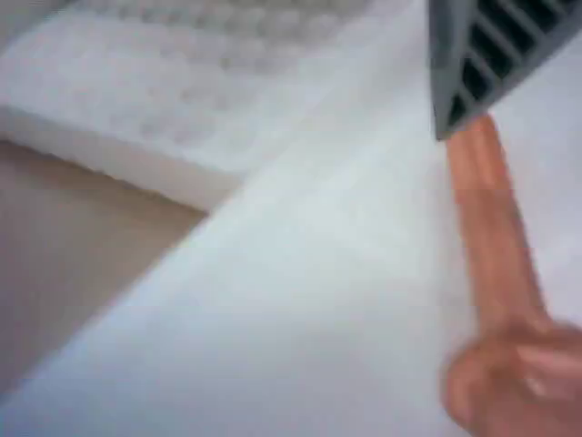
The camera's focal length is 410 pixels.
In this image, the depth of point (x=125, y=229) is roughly 5.6 in.
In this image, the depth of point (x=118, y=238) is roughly 5.6 in.
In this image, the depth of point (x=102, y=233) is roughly 5.5 in.
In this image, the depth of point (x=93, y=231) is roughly 5.5 in.
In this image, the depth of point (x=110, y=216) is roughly 5.4 in.
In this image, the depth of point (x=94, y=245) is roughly 5.6 in.
